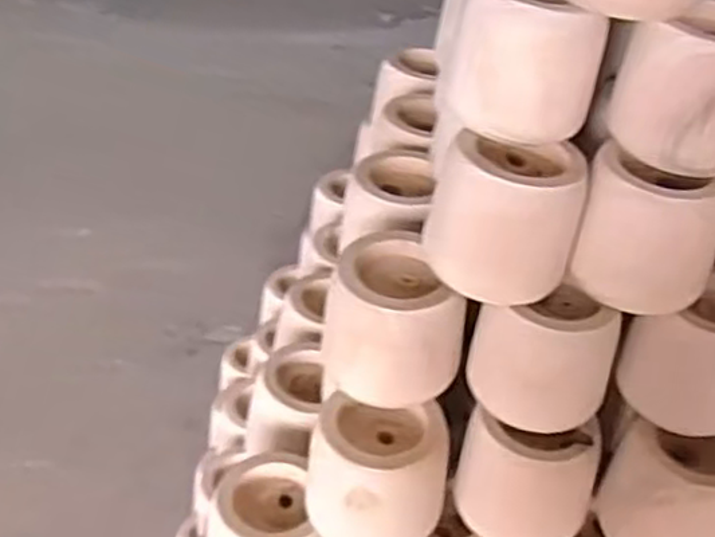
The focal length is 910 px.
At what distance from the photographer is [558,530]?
898 mm

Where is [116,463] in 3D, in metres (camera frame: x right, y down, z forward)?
(-0.449, 0.364, 1.786)

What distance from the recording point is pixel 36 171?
7.885 feet

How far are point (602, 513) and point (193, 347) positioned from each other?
1.27 m

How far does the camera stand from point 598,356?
0.85 m

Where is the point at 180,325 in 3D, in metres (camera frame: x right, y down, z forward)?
(-0.391, 0.125, 2.091)

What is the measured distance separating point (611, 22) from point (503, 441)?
401 mm

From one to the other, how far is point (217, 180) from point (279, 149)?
0.28 m

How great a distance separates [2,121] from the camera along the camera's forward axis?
2.56 meters

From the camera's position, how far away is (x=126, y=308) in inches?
82.95

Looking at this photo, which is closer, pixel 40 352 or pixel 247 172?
pixel 40 352

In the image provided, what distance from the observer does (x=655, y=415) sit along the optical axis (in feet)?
2.98

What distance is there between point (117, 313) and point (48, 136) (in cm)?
70.5

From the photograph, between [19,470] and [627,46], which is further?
[19,470]

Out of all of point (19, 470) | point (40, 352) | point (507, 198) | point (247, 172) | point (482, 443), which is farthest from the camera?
point (247, 172)

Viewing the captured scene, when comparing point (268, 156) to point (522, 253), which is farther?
point (268, 156)

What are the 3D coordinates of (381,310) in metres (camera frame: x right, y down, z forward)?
(0.022, 0.037, 0.813)

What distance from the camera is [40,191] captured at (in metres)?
2.35

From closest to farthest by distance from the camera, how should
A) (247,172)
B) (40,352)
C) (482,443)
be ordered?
1. (482,443)
2. (40,352)
3. (247,172)

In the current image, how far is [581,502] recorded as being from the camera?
0.89 m

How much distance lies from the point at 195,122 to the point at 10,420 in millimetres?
1193

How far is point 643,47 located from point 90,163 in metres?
1.98

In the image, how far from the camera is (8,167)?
238.3 cm
